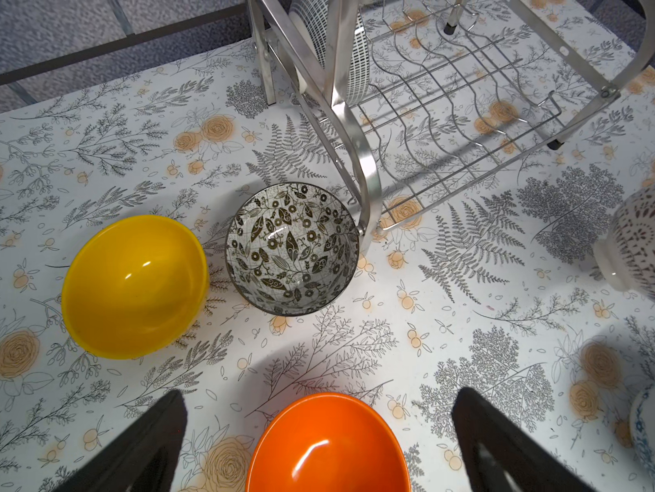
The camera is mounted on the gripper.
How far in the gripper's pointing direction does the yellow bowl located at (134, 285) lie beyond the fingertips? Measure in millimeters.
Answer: 156 mm
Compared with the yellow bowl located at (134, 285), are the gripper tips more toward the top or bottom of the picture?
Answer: bottom
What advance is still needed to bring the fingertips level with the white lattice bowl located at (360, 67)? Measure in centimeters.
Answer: 22.2 cm
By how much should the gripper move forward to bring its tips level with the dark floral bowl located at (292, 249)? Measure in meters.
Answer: 0.197 m
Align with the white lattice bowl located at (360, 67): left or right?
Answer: right
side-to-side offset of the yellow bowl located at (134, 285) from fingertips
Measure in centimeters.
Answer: 17.3 cm left
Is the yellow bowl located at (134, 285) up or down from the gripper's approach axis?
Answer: down
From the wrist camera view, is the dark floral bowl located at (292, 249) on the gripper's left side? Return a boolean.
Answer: true
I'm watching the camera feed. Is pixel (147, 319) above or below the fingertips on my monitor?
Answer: above
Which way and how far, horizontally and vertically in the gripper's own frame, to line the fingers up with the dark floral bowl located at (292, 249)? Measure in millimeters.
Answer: 26 mm left and 49 mm down
